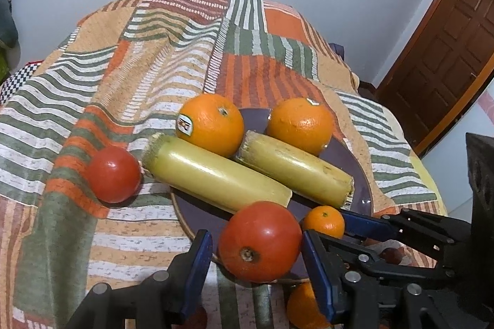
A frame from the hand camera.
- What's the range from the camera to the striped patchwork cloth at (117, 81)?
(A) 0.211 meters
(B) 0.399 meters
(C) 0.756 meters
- (A) 0.211 meters
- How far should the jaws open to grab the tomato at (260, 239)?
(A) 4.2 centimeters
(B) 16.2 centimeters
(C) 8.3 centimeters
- (A) 4.2 centimeters
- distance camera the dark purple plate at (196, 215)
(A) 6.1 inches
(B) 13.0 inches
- (A) 6.1 inches
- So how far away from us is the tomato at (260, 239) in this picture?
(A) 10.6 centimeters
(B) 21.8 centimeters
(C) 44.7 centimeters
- (A) 10.6 centimeters
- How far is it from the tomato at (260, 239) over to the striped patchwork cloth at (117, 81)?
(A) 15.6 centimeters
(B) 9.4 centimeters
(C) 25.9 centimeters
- (C) 25.9 centimeters
